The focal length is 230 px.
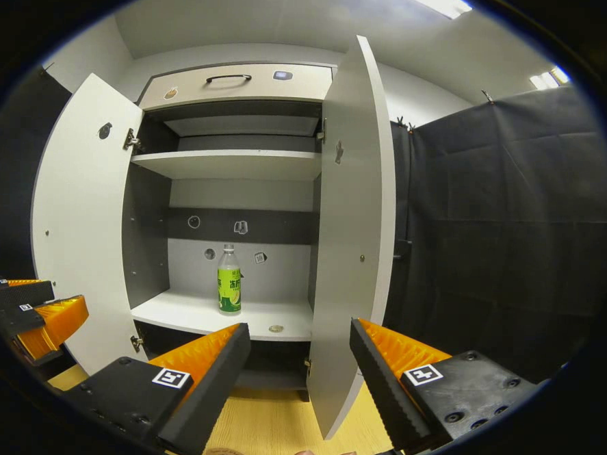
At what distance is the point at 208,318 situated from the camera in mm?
473

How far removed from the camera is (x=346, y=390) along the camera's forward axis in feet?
0.637

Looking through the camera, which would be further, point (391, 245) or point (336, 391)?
point (336, 391)

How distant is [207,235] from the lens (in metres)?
0.669

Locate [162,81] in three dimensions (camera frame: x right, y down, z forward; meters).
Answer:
(-0.365, -0.439, 0.360)

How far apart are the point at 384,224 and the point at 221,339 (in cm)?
16.0

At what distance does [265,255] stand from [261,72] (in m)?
0.614

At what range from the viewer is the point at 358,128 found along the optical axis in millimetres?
226

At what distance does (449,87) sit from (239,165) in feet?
11.715

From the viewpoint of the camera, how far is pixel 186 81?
37.2cm

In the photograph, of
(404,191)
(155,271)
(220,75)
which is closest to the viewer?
(220,75)

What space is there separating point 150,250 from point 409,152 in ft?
4.498

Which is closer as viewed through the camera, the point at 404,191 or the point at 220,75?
the point at 220,75

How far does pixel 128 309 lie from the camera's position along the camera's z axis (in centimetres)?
36.5

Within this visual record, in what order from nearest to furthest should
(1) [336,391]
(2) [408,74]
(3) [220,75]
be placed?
(1) [336,391] → (3) [220,75] → (2) [408,74]

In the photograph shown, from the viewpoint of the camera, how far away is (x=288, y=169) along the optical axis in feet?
1.781

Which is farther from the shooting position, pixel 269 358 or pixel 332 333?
pixel 269 358

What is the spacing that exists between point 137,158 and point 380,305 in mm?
567

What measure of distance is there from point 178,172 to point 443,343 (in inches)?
51.28

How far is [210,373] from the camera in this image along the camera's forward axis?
0.075 metres

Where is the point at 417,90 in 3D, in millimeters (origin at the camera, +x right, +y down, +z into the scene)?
(1425, -1904, 1943)

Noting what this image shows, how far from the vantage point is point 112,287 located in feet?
1.046

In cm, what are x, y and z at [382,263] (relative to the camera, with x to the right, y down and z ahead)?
(6.9, 3.6, 18.1)
